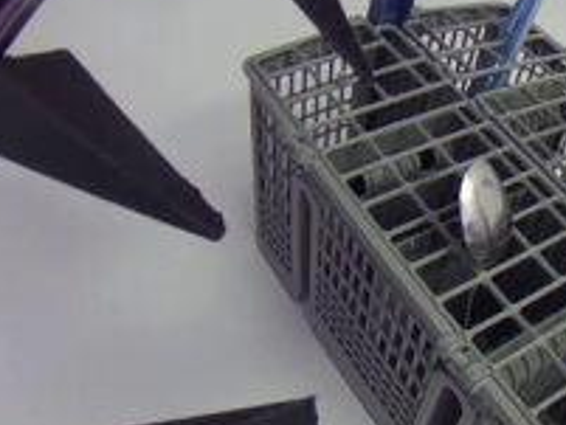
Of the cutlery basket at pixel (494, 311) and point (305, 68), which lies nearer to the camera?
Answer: The cutlery basket at pixel (494, 311)
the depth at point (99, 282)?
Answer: Roughly 13.4 inches
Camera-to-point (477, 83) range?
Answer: Roughly 10.2 inches
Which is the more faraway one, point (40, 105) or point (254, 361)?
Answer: Point (254, 361)
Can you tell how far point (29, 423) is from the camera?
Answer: Roughly 11.3 inches
